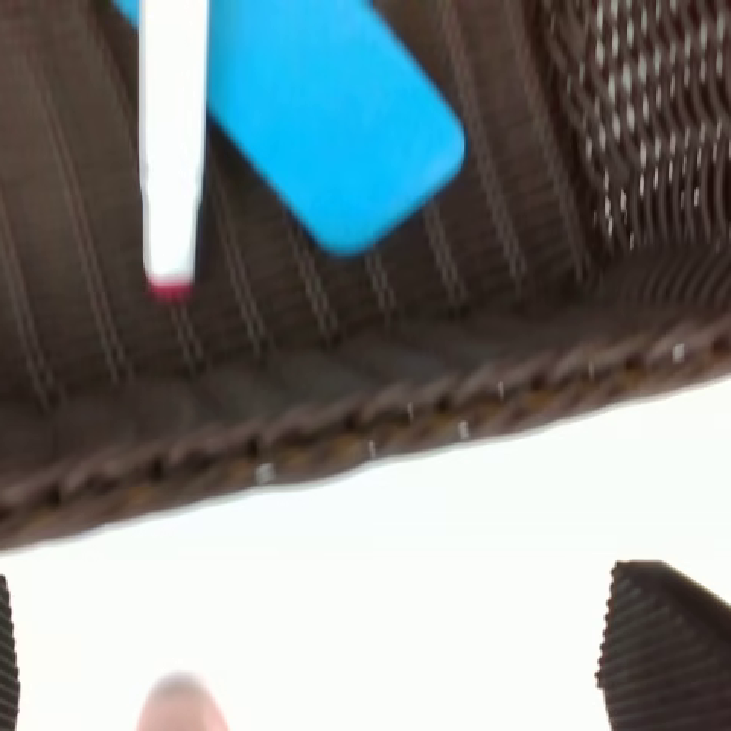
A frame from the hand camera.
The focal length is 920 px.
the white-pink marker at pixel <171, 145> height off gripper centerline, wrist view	up by 3.6 centimeters
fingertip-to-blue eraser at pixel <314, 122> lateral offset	right by 0.6 centimeters
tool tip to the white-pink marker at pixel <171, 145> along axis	14.3 centimeters
